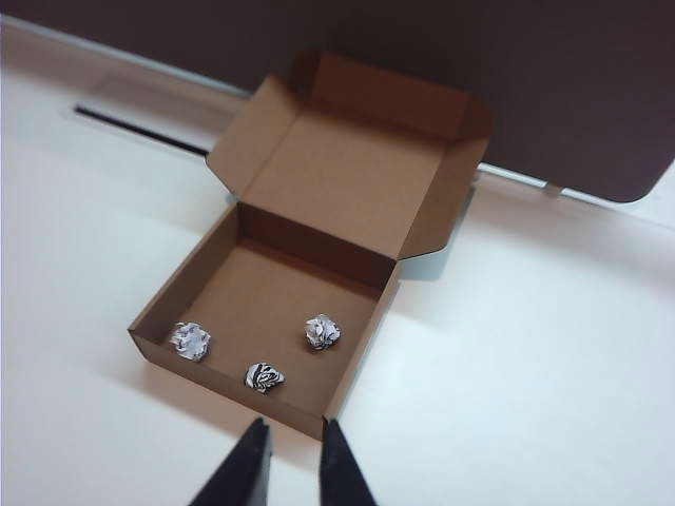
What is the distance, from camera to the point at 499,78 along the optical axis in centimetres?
55.8

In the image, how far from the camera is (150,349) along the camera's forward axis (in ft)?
1.460

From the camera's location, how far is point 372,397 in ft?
1.554

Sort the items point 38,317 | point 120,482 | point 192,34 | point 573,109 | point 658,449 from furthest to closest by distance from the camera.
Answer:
point 192,34 > point 573,109 > point 38,317 > point 658,449 > point 120,482

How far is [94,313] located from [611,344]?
55.6 cm

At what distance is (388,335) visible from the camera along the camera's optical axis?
514 millimetres

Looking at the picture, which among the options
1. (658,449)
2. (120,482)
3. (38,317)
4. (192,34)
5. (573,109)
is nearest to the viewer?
(120,482)

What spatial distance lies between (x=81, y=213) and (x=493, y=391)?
0.519 m

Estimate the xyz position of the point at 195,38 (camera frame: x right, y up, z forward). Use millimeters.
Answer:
(-211, 304, 687)

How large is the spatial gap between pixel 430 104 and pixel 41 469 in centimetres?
54.7

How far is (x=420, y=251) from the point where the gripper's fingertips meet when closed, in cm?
40.0

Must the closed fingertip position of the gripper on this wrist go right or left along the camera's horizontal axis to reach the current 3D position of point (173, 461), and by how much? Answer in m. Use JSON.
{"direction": "left", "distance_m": 0.143}

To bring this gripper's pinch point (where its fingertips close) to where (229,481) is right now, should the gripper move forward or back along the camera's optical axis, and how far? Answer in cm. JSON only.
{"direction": "back", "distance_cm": 1.7}

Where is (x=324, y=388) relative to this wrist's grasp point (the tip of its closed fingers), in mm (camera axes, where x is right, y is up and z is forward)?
(-10, -99, 379)

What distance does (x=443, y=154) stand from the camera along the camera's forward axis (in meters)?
0.572

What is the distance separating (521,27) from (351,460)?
534 mm

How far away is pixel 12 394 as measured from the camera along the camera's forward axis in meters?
0.458

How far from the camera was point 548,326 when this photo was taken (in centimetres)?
53.2

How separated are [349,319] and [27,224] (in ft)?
1.329

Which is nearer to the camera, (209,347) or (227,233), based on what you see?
(209,347)

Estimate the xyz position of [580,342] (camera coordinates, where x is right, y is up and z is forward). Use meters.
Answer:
(0.257, -0.098, 0.522)

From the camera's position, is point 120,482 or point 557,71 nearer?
point 120,482

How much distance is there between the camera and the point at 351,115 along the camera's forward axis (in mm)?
604

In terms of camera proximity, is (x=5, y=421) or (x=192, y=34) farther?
(x=192, y=34)

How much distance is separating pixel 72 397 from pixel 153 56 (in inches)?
20.84

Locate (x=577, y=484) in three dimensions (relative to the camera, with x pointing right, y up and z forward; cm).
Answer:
(21.1, -21.0, 43.4)

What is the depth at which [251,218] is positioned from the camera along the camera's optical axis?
55.1 centimetres
